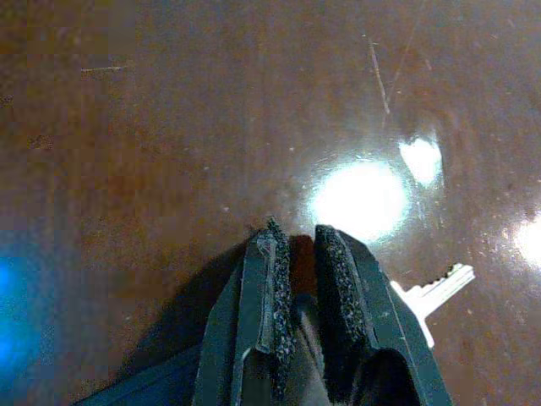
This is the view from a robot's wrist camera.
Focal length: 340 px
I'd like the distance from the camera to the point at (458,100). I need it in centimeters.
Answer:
14.7 centimeters.
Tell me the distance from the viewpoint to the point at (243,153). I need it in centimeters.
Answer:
11.9 centimeters.
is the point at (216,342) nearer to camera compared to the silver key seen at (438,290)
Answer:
Yes.
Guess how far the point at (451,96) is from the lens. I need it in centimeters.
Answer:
14.6 centimeters.
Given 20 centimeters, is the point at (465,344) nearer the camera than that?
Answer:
Yes.
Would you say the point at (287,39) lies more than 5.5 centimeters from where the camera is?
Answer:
Yes.
